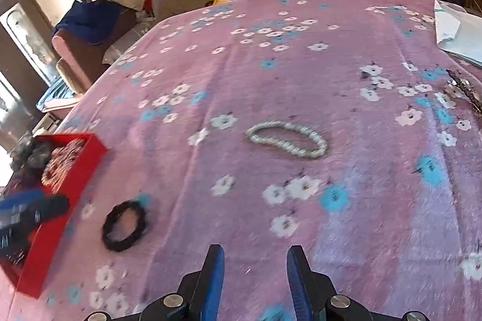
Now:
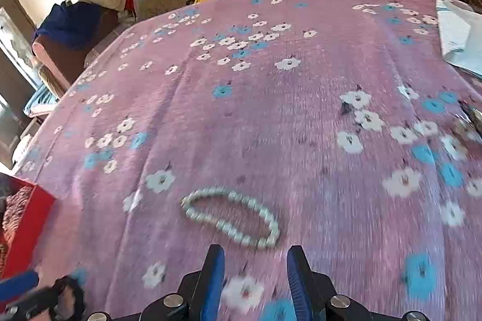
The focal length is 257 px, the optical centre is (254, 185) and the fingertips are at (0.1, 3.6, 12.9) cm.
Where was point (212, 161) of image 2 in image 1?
[268, 106]
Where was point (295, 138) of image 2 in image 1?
[331, 92]
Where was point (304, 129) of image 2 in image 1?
[336, 87]
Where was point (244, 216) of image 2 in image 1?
[298, 138]
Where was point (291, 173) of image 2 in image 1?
[331, 111]
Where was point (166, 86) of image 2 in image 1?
[217, 60]
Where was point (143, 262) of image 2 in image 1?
[212, 177]
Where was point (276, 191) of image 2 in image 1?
[321, 122]
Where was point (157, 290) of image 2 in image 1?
[226, 196]
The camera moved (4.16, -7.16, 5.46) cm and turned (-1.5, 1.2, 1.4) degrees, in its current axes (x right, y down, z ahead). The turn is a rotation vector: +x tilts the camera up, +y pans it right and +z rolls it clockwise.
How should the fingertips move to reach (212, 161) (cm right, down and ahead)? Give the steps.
In image 1: (268, 106)
Lens distortion: small
Corrected for the turn = (268, 106) rotated by (1.5, -1.2, -1.4) degrees = (261, 98)
Shift in y = 98 - 161 = -63 px
Pixels from centre = 98 - 185 = -87 px
Depth = (focal length · move down - pixels from centre · move ahead) / shift = (257 · (-7.16) - (-87) · 5.46) / (-63) = (-1840.12 - (-475.02)) / (-63) = -1365.1 / (-63) = 21.7 cm
Right of the camera = (x - centre x) · depth / focal length = (212 - 254) · 21.7 / 257 = -3.5 cm
Down from the camera = (y - centre y) · depth / focal length = (161 - 185) · 21.7 / 257 = -2.0 cm
Offset = (right, down, depth) - fingertips = (-3.5, -2.0, 21.7) - (0.1, 3.6, 12.9) = (-3.6, -5.6, 8.8) cm
Between the fingers? no
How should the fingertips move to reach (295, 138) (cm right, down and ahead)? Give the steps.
In image 1: (331, 92)
Lens distortion: too large to triangulate
Estimated depth ≈ 19.7 cm
Right of the camera = (x - centre x) · depth / focal length = (295 - 254) · 19.7 / 257 = 3.1 cm
Down from the camera = (y - centre y) · depth / focal length = (138 - 185) · 19.7 / 257 = -3.6 cm
Offset = (right, down, depth) - fingertips = (3.1, -3.6, 19.7) - (0.1, 3.6, 12.9) = (3.0, -7.2, 6.8) cm
Between the fingers? no
